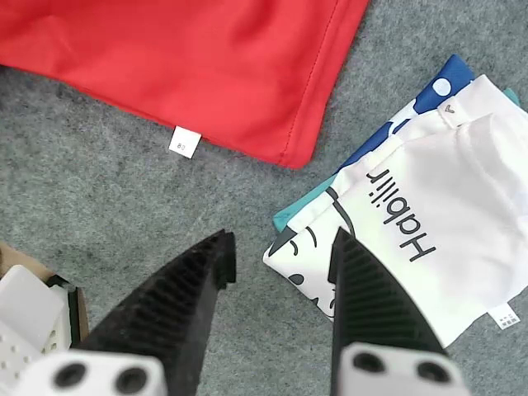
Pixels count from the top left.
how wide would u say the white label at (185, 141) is 1.5 centimetres
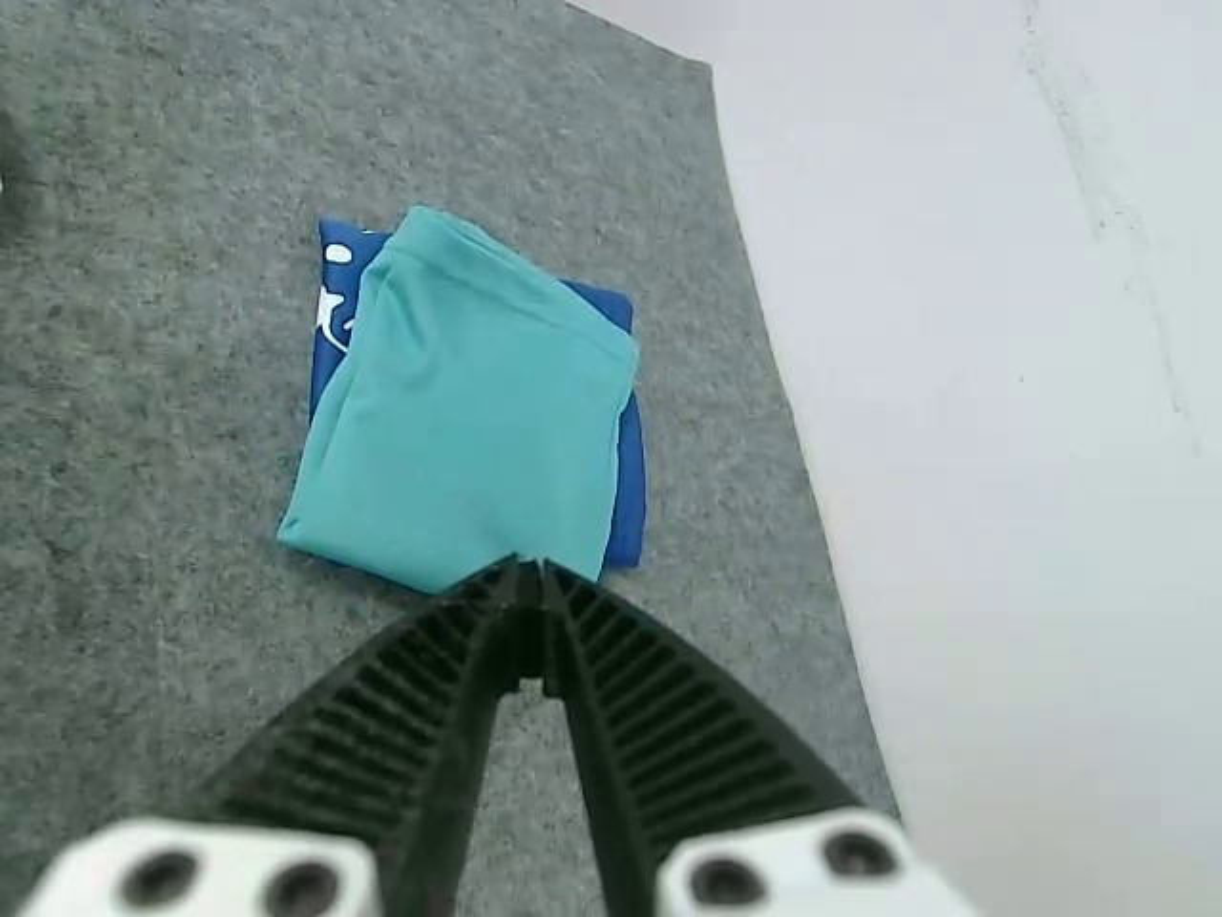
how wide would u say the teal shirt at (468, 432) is 14.0 centimetres
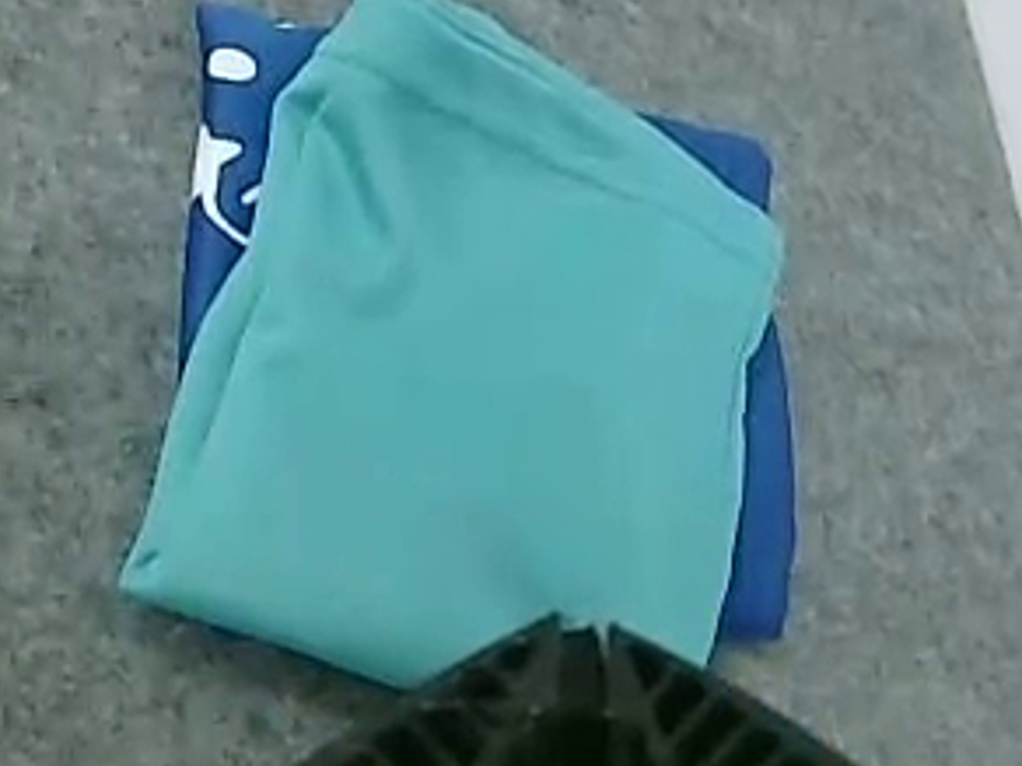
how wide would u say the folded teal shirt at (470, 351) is 13.8 centimetres
